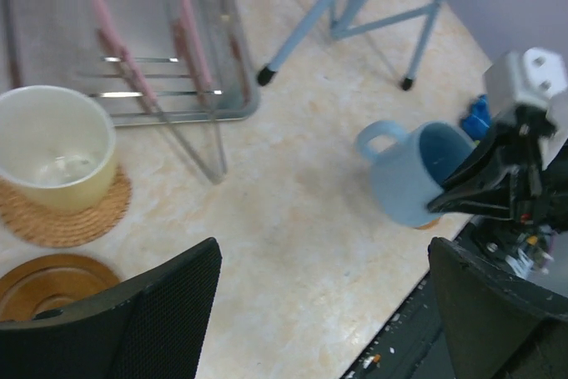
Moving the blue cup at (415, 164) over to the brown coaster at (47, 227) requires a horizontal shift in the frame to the left.
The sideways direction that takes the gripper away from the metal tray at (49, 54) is right.
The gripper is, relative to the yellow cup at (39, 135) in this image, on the right.
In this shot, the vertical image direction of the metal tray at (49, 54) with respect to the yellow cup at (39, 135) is up.
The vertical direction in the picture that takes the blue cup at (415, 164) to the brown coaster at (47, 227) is down.
